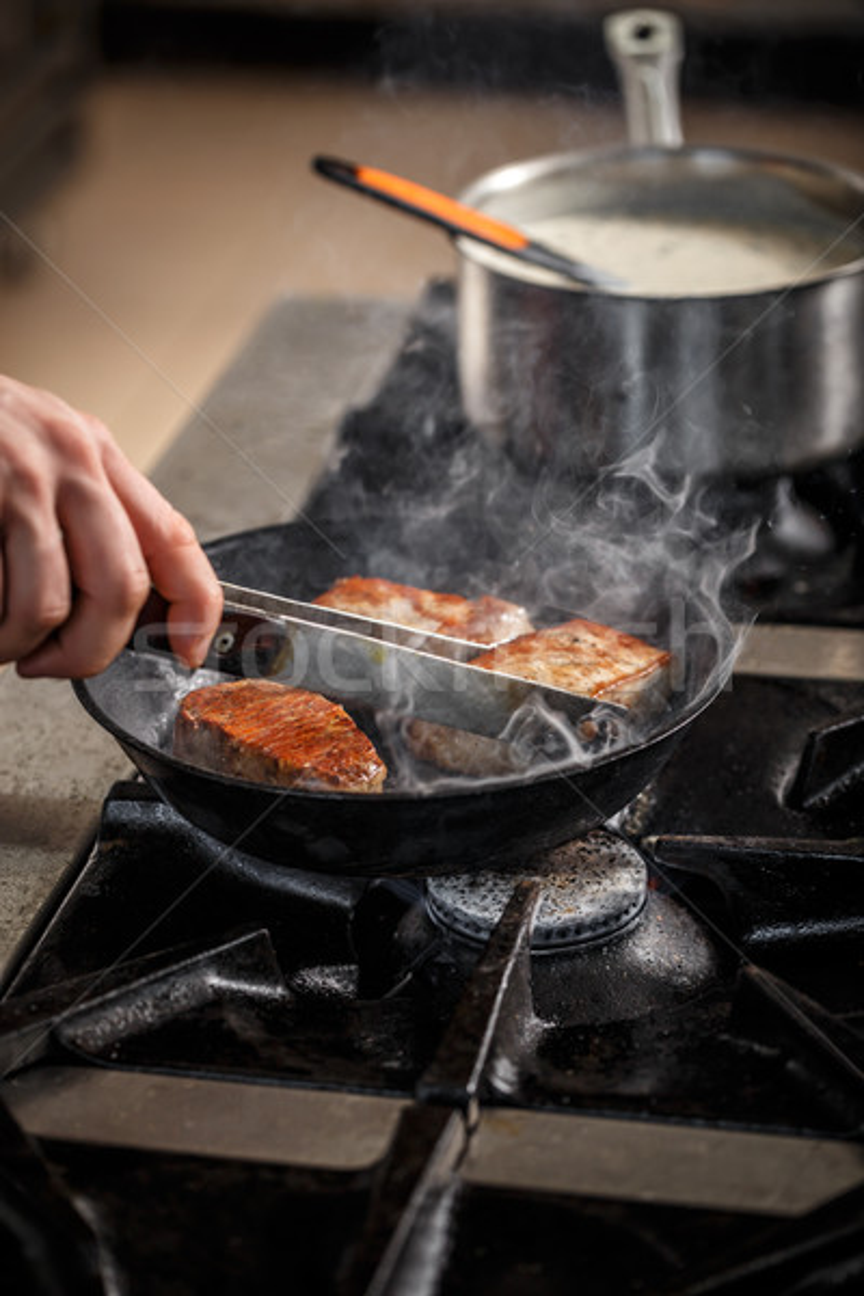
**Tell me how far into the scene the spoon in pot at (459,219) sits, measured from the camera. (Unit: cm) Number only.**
118.8

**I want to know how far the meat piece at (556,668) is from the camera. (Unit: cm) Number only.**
98.7

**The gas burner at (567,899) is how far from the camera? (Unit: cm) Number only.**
91.8

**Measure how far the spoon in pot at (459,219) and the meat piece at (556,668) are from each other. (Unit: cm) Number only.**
31.4

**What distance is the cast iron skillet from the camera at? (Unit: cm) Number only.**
84.5

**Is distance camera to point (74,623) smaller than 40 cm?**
No

